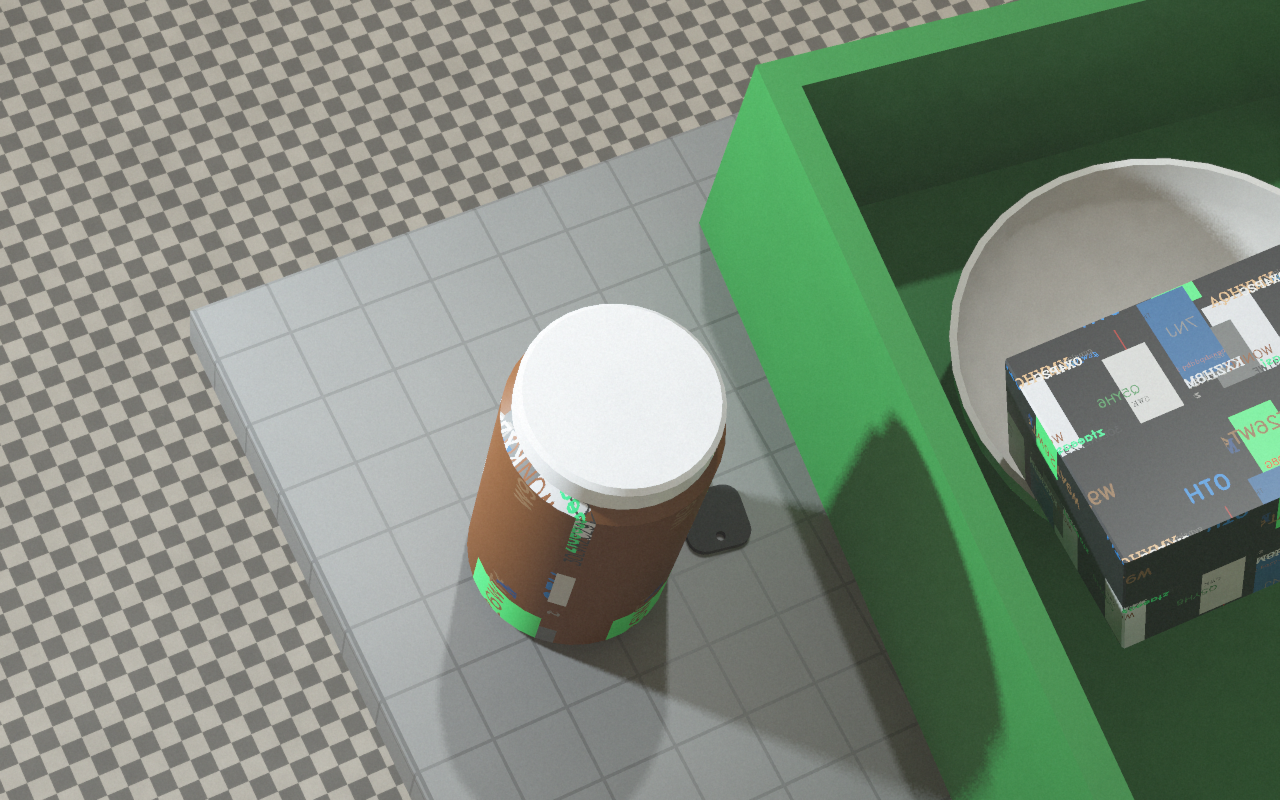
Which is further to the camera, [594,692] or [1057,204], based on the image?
[1057,204]

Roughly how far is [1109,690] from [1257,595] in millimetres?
79

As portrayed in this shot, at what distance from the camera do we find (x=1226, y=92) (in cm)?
111.6

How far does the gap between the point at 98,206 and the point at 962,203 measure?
43.11 inches

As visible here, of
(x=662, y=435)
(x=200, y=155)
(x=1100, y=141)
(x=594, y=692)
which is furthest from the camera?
(x=200, y=155)

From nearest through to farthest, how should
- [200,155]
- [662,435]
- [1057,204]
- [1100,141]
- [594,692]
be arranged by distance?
[662,435] → [594,692] → [1057,204] → [1100,141] → [200,155]

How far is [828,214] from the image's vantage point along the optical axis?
936mm

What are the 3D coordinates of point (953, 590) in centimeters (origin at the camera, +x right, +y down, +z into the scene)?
(11.3, 6.9, 91.7)

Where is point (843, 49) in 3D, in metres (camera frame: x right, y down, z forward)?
(0.078, -0.134, 0.970)

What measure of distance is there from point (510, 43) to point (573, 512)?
1334 mm

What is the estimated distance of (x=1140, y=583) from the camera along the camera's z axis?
88.5cm

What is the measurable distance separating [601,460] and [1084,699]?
184 millimetres

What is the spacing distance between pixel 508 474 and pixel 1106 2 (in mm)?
316

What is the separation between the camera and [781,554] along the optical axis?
1.006 meters

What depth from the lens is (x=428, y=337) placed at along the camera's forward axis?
3.356 ft

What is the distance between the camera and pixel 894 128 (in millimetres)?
1023

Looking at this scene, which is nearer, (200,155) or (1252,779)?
(1252,779)

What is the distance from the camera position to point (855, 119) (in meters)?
1.002

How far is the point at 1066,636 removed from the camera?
39.64 inches

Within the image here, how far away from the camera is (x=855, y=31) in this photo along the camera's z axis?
2.214 m

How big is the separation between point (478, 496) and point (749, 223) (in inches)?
6.40

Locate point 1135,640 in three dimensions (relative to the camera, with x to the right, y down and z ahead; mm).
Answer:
(179, 87, 920)
